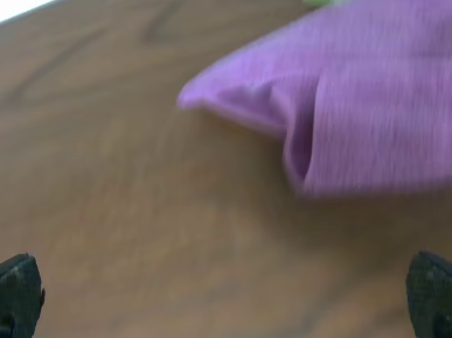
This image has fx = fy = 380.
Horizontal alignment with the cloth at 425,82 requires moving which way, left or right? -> right
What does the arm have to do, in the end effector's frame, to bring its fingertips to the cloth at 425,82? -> 10.6 centimeters to the right, 2.0 centimeters up, 11.9 centimeters forward.
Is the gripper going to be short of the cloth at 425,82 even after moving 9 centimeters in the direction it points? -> Yes.
